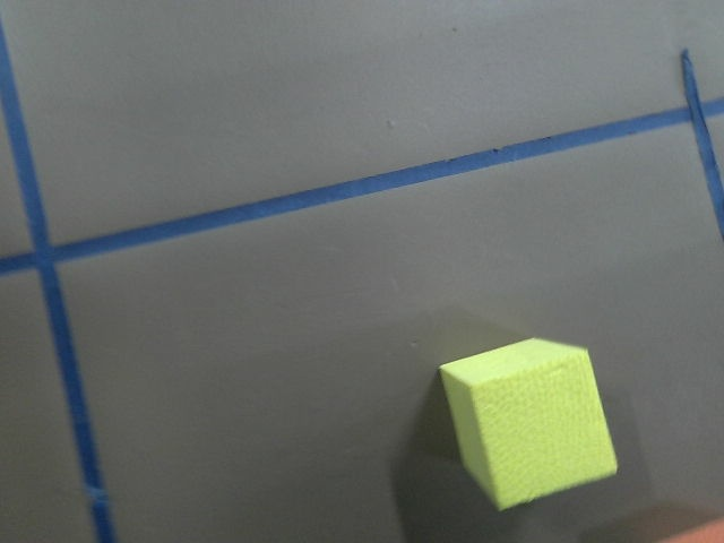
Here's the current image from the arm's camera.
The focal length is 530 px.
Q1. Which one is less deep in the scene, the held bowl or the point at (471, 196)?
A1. Not visible.

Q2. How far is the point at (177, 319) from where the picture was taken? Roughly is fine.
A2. About 12 inches.

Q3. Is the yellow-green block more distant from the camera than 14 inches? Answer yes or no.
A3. No.

